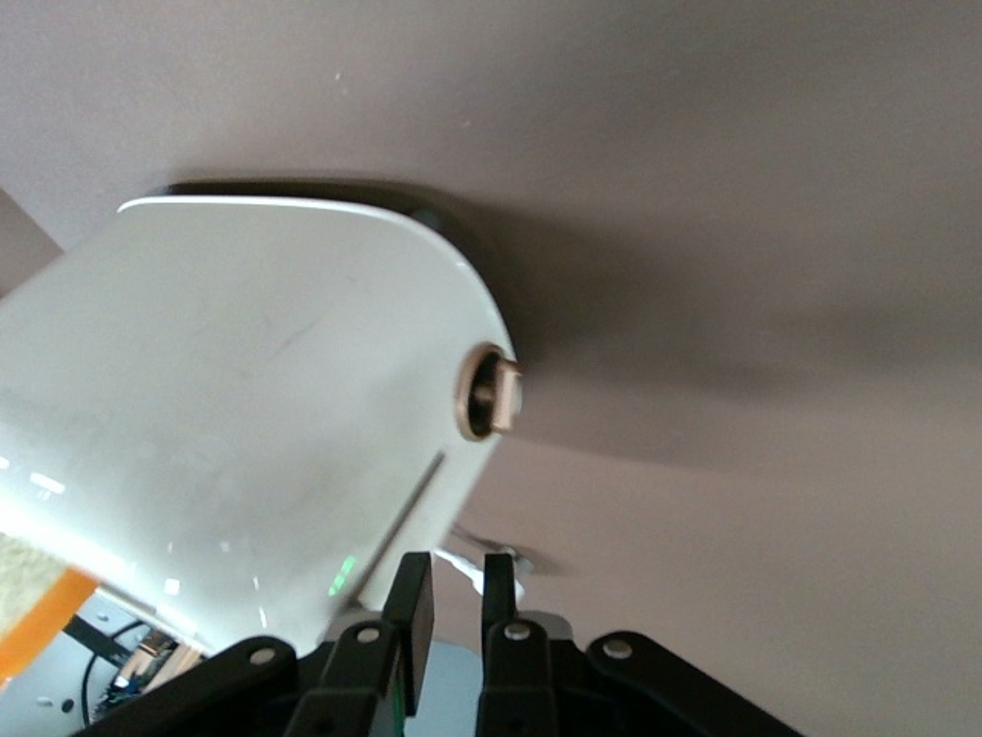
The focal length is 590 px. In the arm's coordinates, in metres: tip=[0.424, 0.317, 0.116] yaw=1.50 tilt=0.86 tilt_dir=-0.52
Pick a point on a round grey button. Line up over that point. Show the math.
Round grey button: pixel (491, 396)
Going straight down, the gripper lands at: (613, 288)
Offset right in the picture ≈ -0.030 m
Offset up in the picture ≈ -0.032 m
Picture right, in the arm's axes = (cos(yaw), sin(yaw)) = (cos(1.50), sin(1.50)) = (0.071, 0.997)
Picture up, in the arm's axes = (-sin(yaw), cos(yaw)) = (-0.997, 0.071)
Move = offset right · picture right + offset up · picture up = -0.030 · (0.071, 0.997) + (-0.032) · (-0.997, 0.071) = (0.030, -0.032) m
Goal = tip + move = (0.424, 0.317) + (0.030, -0.032) = (0.454, 0.285) m
Length of the move = √(0.030² + (-0.032)²) = 0.044 m
Lined up before the move (within 0.02 m)? 0.044 ≥ 0.02, so no
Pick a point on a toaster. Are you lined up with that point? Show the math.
Toaster: pixel (246, 413)
Going straight down, the gripper lands at: (613, 288)
Offset right in the picture ≈ -0.074 m
Offset up in the picture ≈ 0.015 m, ignoring height (the point only appears below the landing spot because of the viewpoint)
Picture right, in the arm's axes = (cos(yaw), sin(yaw)) = (cos(1.50), sin(1.50)) = (0.071, 0.997)
Picture up, in the arm's axes = (-sin(yaw), cos(yaw)) = (-0.997, 0.071)
Move = offset right · picture right + offset up · picture up = -0.074 · (0.071, 0.997) + 0.015 · (-0.997, 0.071) = (-0.020, -0.073) m
Goal = tip + move = (0.424, 0.317) + (-0.020, -0.073) = (0.404, 0.244) m
Length of the move = √((-0.020)² + (-0.073)²) = 0.076 m
Lined up (within 0.02 m)? 0.076 ≥ 0.02, so no
